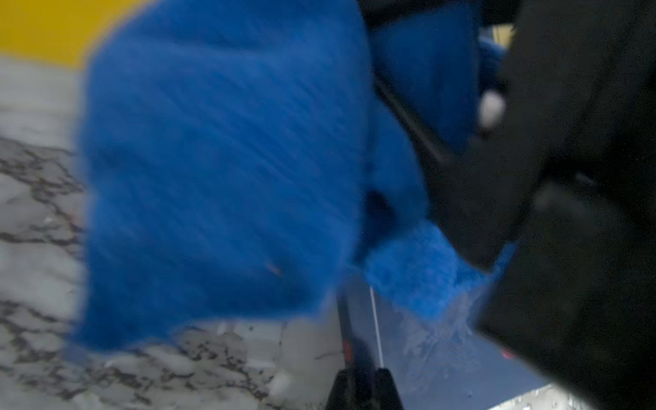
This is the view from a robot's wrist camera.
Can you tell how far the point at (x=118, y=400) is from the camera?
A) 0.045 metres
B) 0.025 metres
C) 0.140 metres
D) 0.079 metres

D

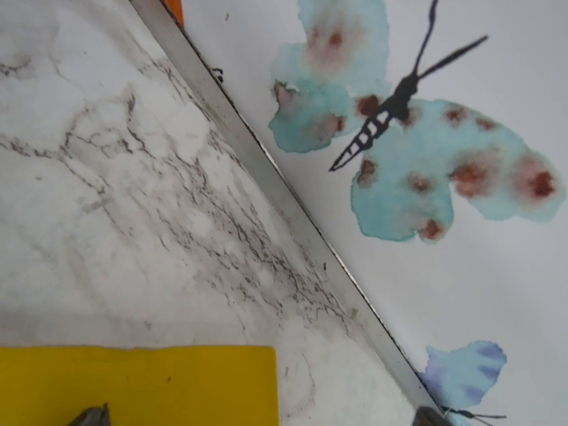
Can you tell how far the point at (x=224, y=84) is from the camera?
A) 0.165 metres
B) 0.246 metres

A

